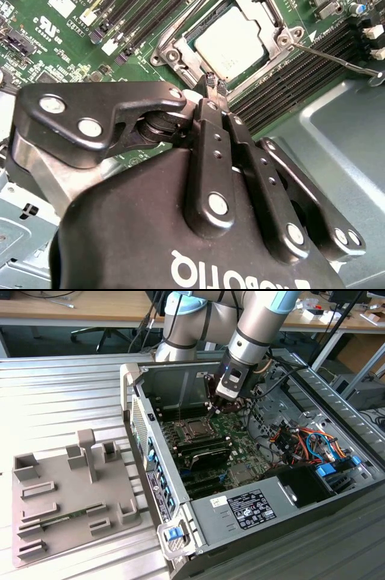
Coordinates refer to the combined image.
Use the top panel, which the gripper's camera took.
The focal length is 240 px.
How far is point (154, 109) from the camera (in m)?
0.111
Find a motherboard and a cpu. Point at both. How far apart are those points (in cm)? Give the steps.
Motherboard: pixel (60, 56), depth ~ 17.2 cm
Cpu: pixel (231, 43), depth ~ 17.1 cm
Offset in the image plane ~ 12.5 cm
Depth offset = 17.2 - 17.1 = 0.1 cm
Distance = sqrt(offset in the image plane**2 + depth offset**2) = sqrt(12.5**2 + 0.1**2) = 12.5 cm
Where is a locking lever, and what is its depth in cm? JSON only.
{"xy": [337, 60], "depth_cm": 14.3}
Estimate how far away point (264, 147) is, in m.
0.123
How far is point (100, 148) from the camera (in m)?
0.073
